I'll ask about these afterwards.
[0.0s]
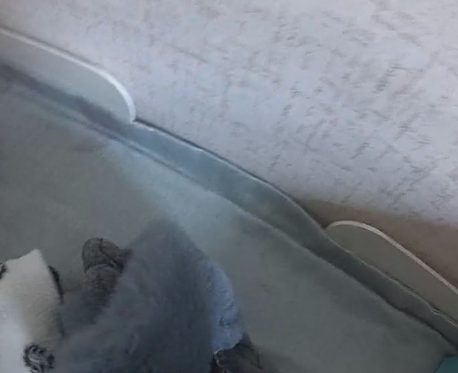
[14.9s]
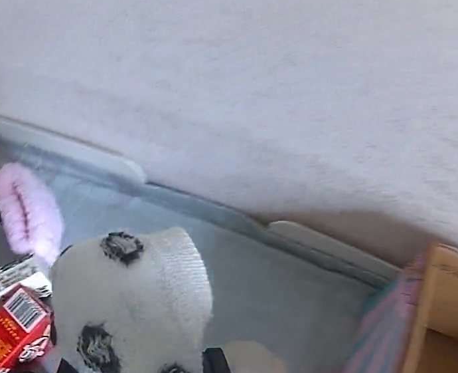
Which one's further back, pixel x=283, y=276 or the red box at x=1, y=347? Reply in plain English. The more distant is pixel x=283, y=276.
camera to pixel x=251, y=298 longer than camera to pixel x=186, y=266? yep
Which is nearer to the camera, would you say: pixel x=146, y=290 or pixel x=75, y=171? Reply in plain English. Pixel x=146, y=290, it seems.
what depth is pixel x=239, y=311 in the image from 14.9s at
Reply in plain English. 29.7 centimetres, roughly.
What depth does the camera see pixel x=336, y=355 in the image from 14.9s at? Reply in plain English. Pixel x=336, y=355 in the image from 14.9s sits about 28.5 centimetres away.
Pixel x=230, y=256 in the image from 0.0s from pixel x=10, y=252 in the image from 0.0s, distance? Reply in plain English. Straight line: 10.4 centimetres.
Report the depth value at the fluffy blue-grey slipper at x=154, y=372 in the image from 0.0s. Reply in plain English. Looks like 8.4 centimetres.
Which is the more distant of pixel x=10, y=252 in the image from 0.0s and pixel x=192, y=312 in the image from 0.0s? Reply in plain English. Pixel x=10, y=252 in the image from 0.0s lies farther out.
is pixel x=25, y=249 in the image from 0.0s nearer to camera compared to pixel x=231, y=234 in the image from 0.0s yep
